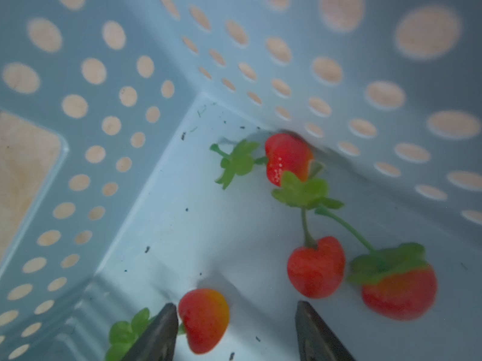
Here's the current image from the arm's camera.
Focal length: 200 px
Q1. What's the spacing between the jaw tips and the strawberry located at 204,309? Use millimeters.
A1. 17

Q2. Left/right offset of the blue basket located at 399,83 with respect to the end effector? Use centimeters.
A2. 3.6 right

